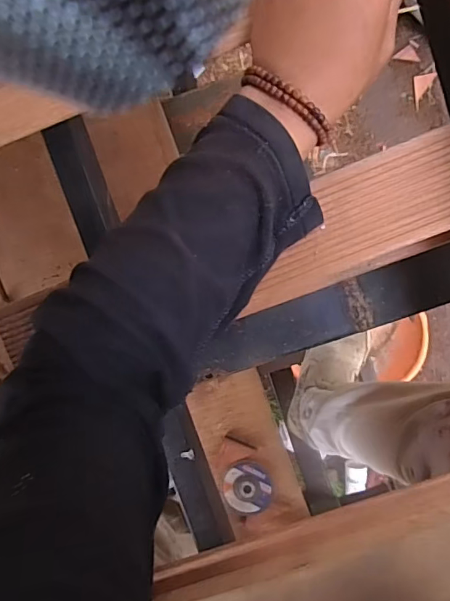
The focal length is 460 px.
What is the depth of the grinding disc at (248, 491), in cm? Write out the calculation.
Edge pixels: (247, 460), (247, 516)
Real span ≈ 10.1 cm
Span in pixels = 516 − 460 = 56 px
Distance from the camera = focal length × real span / span in pixels = 460 × 10.1 / 56 = 83.0 cm
